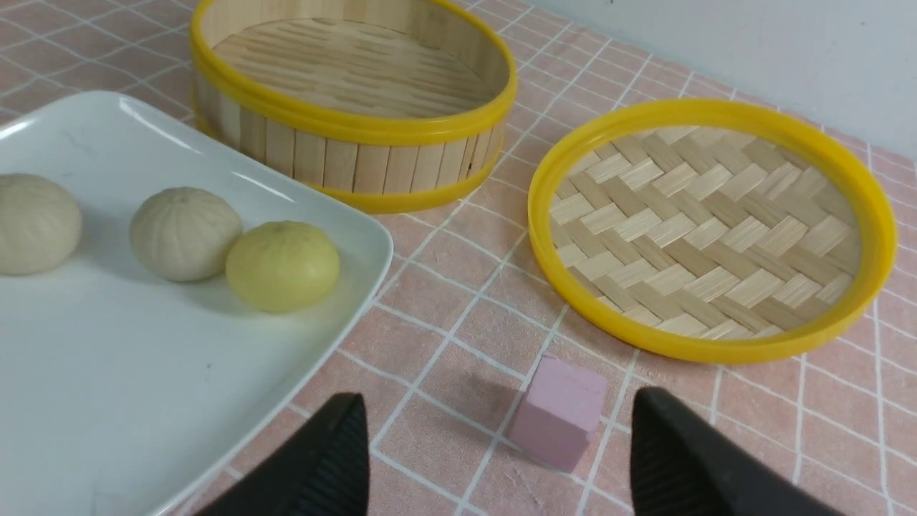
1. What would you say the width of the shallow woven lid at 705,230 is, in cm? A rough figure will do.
Edge to edge, the shallow woven lid at 705,230 spans 19 centimeters.
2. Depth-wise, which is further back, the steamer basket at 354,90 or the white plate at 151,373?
From the camera's viewpoint, the farther of the steamer basket at 354,90 and the white plate at 151,373 is the steamer basket.
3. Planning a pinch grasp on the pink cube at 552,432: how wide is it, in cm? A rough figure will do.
The breadth of the pink cube at 552,432 is about 3 centimeters.
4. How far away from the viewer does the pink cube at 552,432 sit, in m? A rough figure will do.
The pink cube at 552,432 lies at roughly 0.30 meters from the camera.
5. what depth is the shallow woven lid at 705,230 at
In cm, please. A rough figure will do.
From where the picture was taken, the shallow woven lid at 705,230 is about 44 centimeters away.
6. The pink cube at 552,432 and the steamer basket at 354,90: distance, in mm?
The actual distance between the pink cube at 552,432 and the steamer basket at 354,90 is close to 294 millimeters.
